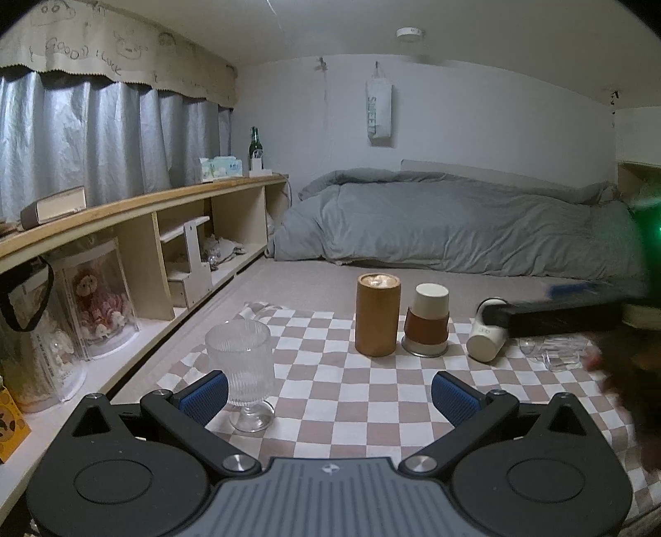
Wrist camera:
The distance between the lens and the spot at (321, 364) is 474 millimetres.
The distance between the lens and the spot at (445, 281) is 1019 millimetres.
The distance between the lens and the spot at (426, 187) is 1257 millimetres.
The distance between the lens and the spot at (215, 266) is 950 millimetres.
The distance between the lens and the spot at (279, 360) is 482 millimetres.
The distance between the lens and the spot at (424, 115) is 1249 millimetres.
